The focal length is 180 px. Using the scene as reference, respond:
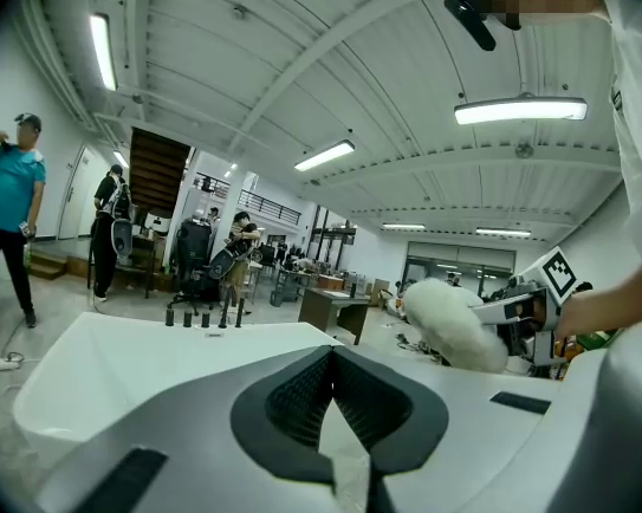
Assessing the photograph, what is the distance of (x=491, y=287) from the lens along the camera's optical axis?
12.250 ft

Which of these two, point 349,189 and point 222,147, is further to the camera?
point 349,189

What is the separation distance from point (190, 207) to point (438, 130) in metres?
5.044

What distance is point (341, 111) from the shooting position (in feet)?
5.907

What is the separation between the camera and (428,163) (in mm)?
2034

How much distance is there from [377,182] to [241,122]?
8.522 ft

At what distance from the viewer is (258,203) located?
17.147 ft

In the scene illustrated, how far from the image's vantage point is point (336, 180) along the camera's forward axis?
3.337 meters

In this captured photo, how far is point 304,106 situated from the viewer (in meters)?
1.826

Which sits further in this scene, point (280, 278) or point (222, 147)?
point (280, 278)

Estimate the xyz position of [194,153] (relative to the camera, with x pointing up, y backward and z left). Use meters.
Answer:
(2.048, -2.846, 2.518)

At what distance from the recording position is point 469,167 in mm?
1954

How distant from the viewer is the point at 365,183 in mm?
3437

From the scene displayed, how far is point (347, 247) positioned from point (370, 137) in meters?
3.151

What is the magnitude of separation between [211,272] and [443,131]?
358.8cm

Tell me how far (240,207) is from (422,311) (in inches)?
225.44

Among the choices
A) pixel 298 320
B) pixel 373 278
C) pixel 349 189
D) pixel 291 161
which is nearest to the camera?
pixel 298 320

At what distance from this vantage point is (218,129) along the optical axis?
2.396 meters

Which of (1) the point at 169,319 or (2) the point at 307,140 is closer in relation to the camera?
(1) the point at 169,319

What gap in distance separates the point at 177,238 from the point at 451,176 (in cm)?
416.0

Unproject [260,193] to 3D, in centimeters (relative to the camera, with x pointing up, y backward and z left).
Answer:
(198.3, -529.5, 189.5)

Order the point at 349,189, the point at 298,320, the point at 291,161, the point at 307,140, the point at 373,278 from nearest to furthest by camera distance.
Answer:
the point at 298,320 → the point at 307,140 → the point at 291,161 → the point at 349,189 → the point at 373,278

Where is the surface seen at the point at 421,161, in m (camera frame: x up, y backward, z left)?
(1.340, -2.107, -1.389)
